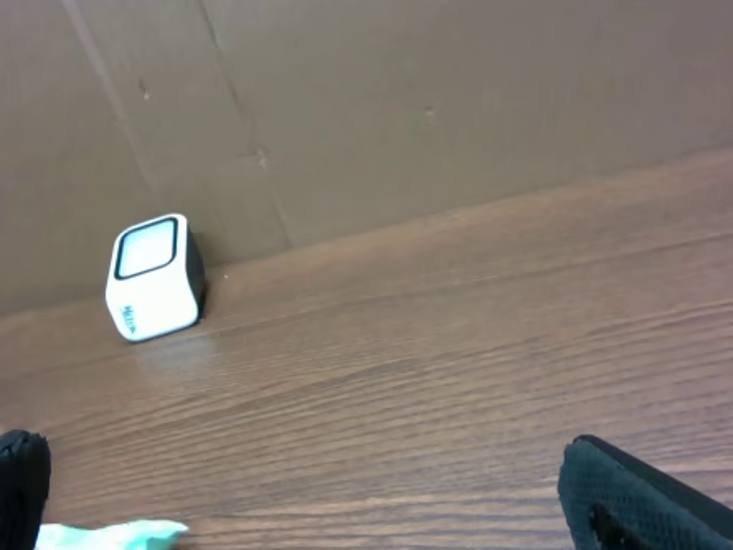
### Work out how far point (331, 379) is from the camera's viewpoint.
approx. 41.2 centimetres

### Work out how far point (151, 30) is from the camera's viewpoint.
approx. 53.5 centimetres

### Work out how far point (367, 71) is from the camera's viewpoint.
approx. 55.0 centimetres

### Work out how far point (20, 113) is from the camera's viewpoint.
approx. 58.5 centimetres

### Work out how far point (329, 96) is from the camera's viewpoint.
approx. 56.4 centimetres

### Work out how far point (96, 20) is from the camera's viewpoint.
approx. 53.2 centimetres

